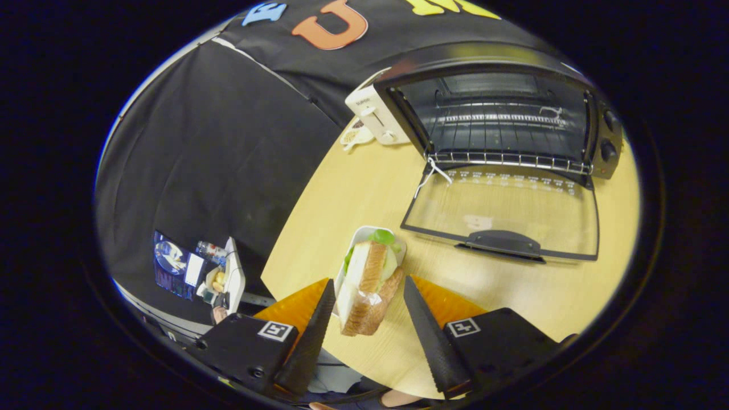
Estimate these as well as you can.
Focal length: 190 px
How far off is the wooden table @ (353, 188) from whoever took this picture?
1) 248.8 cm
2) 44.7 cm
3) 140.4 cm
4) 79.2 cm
2) 44.7 cm
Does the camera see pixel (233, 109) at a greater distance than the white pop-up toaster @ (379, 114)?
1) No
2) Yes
2) Yes
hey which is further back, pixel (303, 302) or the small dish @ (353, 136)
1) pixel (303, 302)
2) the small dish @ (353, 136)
2) the small dish @ (353, 136)
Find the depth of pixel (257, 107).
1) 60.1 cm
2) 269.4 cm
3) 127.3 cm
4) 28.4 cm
1) 60.1 cm
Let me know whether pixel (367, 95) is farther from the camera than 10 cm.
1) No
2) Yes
2) Yes
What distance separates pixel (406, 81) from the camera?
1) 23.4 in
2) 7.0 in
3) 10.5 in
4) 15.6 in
2) 7.0 in
